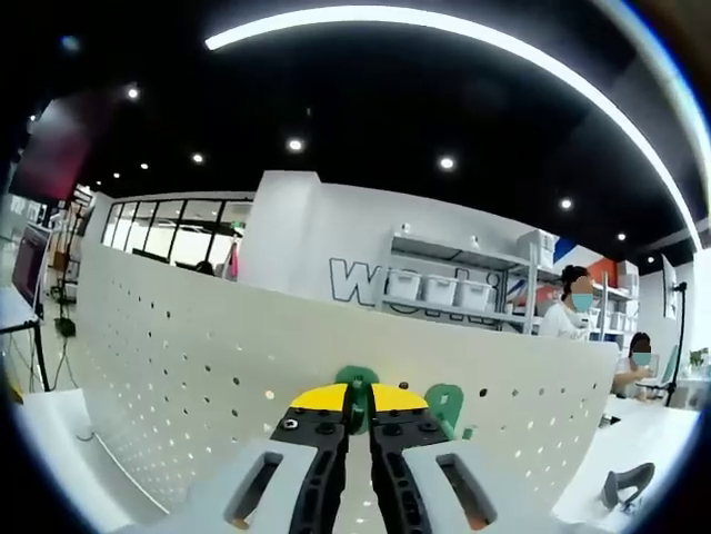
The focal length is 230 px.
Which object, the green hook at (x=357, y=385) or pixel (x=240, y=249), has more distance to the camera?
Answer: Of the green hook at (x=357, y=385) and pixel (x=240, y=249), the more remote from the camera is pixel (x=240, y=249).
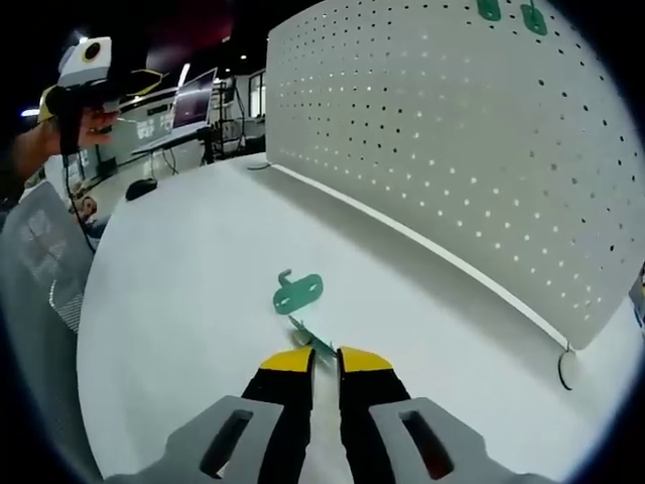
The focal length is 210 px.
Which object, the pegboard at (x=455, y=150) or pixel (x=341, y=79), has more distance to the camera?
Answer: Of the pegboard at (x=455, y=150) and pixel (x=341, y=79), the more remote from the camera is pixel (x=341, y=79).
